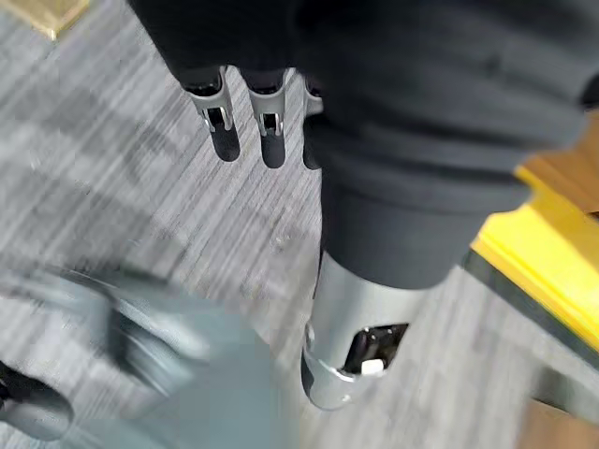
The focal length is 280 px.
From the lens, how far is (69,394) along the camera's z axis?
0.425m

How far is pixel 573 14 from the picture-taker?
0.040m

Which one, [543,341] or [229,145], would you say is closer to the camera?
[229,145]

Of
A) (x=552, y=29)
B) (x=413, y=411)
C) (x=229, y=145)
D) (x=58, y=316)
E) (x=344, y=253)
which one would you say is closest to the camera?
(x=552, y=29)

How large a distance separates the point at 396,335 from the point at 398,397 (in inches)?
27.75

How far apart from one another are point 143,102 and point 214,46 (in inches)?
23.59

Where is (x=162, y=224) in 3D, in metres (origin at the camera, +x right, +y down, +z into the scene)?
(-0.268, -0.013, 0.520)

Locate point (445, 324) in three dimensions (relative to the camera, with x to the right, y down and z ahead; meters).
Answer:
(0.364, 0.243, 0.744)

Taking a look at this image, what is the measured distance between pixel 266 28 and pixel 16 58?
2.333ft

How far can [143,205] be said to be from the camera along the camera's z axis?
1.694 ft

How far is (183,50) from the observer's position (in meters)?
0.077

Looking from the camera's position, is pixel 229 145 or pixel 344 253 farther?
pixel 229 145

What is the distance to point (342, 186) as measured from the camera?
0.064 meters

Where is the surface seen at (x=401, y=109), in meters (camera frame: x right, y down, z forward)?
(0.017, -0.021, 0.050)

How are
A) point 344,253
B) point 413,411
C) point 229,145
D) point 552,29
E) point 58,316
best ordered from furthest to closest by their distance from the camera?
point 413,411 → point 58,316 → point 229,145 → point 344,253 → point 552,29

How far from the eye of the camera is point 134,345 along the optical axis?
45.5 cm

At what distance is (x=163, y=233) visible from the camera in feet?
1.698

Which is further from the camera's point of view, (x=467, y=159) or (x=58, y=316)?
(x=58, y=316)

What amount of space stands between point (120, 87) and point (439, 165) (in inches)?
26.54

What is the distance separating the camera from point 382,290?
2.91 inches

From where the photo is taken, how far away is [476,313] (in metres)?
0.787

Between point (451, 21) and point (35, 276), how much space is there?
0.609 meters

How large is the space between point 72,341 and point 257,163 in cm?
44.3
